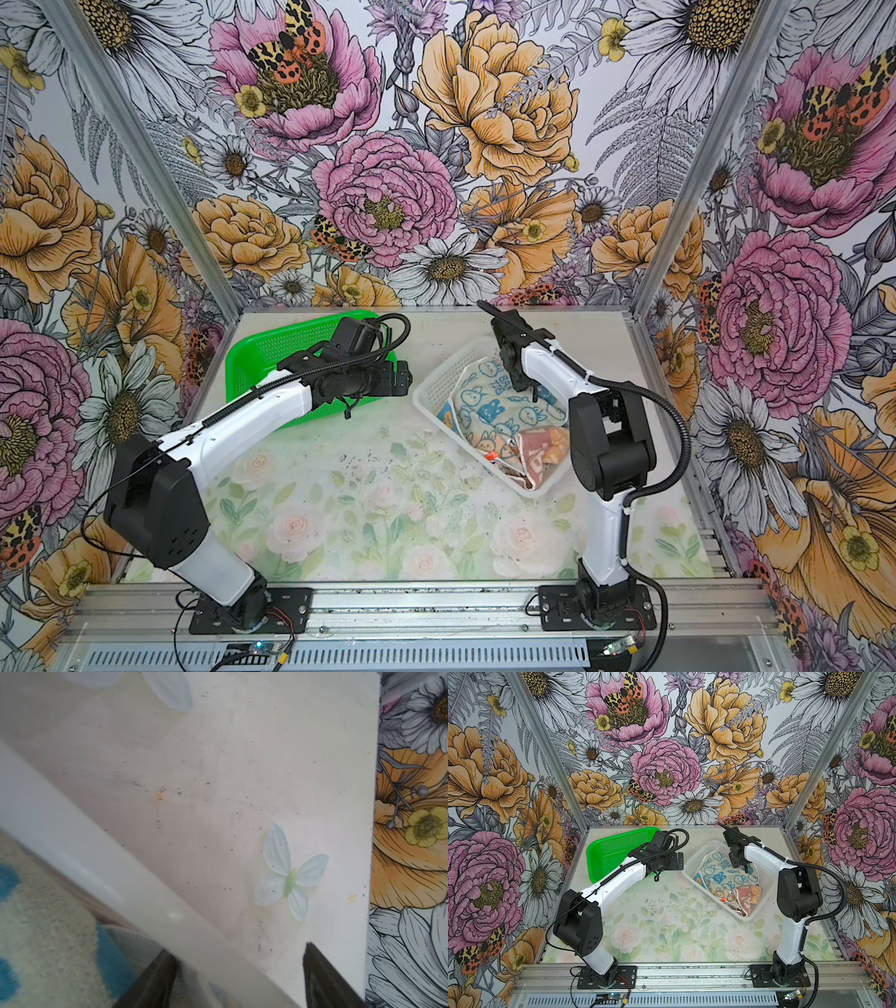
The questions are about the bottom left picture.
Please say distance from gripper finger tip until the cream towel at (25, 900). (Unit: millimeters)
Roughly 91 millimeters

